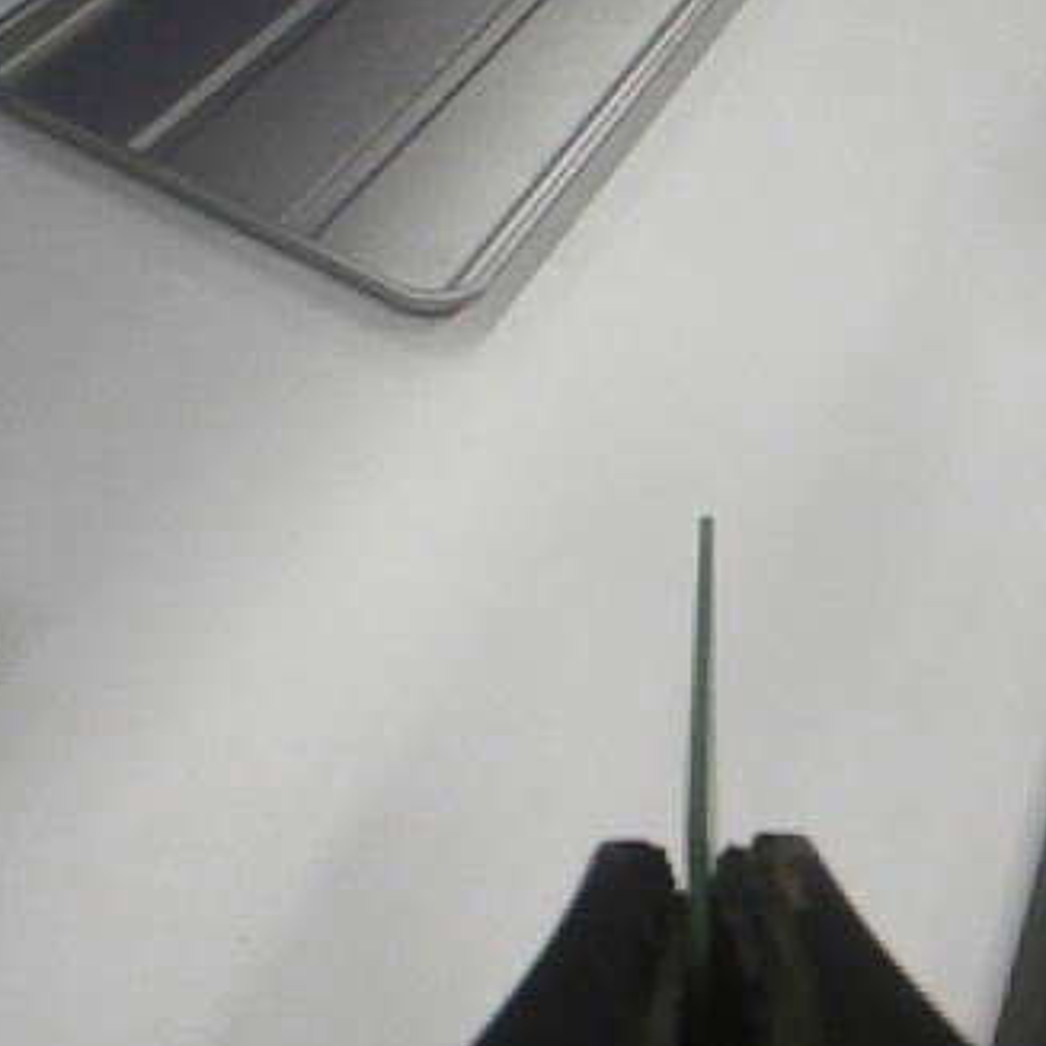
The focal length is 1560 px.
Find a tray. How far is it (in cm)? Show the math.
Position in the image: (375, 75)
Endpoints: (1, 102), (638, 102)
Size in pixels = 638 - 1 = 637 px
Physical size: about 17.6 cm
Distance = focal length * physical size / size in pixels = 1560 * 17.6 / 637 = 43.1 cm
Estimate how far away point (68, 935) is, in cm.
29.0
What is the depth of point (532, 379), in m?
0.404
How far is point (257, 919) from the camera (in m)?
0.301
